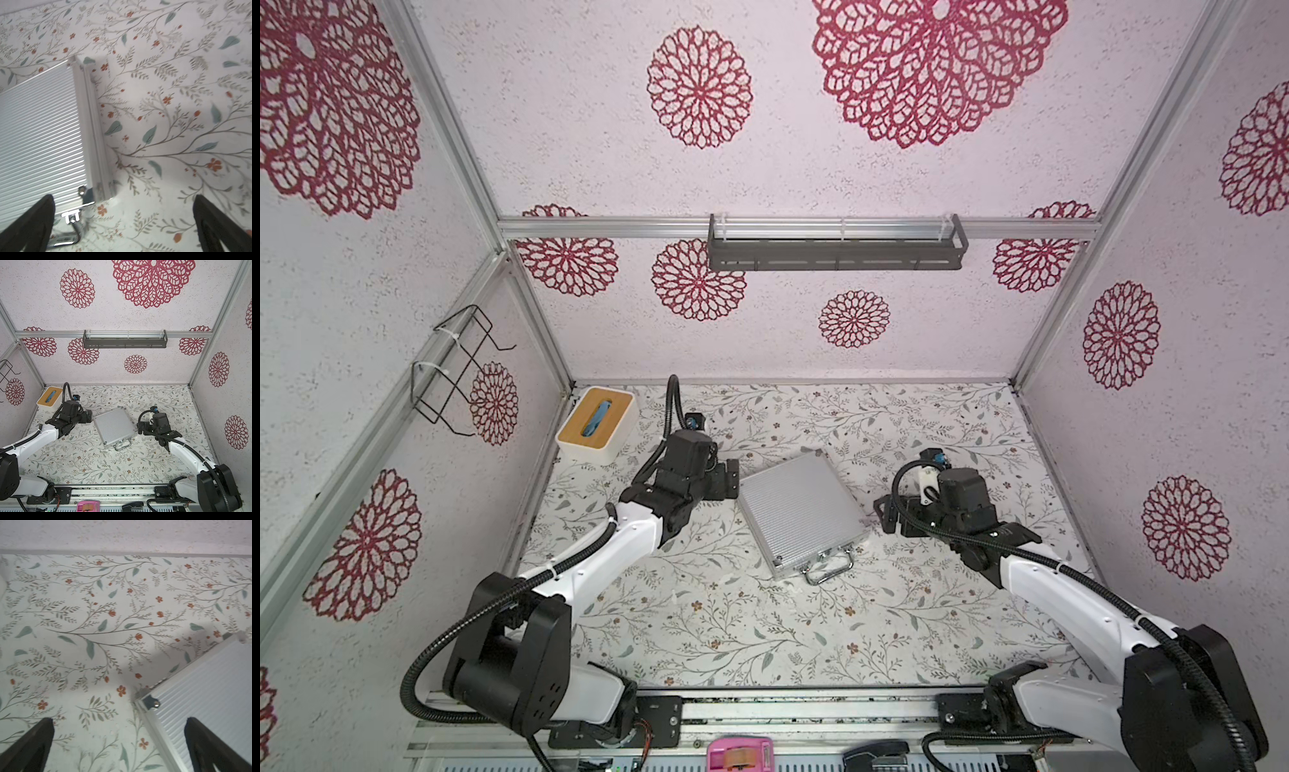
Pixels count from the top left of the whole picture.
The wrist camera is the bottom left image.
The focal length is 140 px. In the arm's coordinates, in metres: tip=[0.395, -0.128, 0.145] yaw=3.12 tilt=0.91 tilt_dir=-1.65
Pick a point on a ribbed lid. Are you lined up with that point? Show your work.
Ribbed lid: at (245, 705)
Where the gripper would land, going straight down: (116, 719)
Gap right in the image ≈ 0.174 m
Gap up in the image ≈ 0.017 m
Image right, in the arm's axes = (cos(yaw), sin(yaw)) = (cos(3.12), sin(3.12)) = (-1.000, 0.022)
Image up, in the arm's axes = (-sin(yaw), cos(yaw)) = (-0.022, -1.000)
Move = gap right × image right + gap up × image up = 0.174 × (-1.000, 0.022) + 0.017 × (-0.022, -1.000) = (-0.174, -0.013) m
Goal = tip + move = (0.395, -0.128) + (-0.174, -0.013) = (0.221, -0.141) m
Distance to move = √((-0.174)² + (-0.013)²) = 0.174 m
Lined up (within 0.02 m)? 0.174 ≥ 0.02, so no
